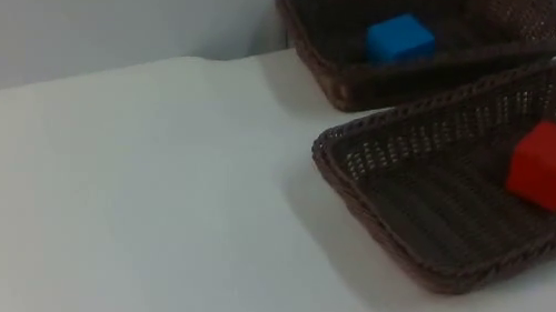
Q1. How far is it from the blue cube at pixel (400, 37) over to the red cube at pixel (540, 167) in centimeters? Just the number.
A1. 20.4

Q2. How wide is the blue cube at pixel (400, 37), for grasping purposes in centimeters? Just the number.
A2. 6.3

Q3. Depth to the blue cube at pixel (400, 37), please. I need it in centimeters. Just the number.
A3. 68.8

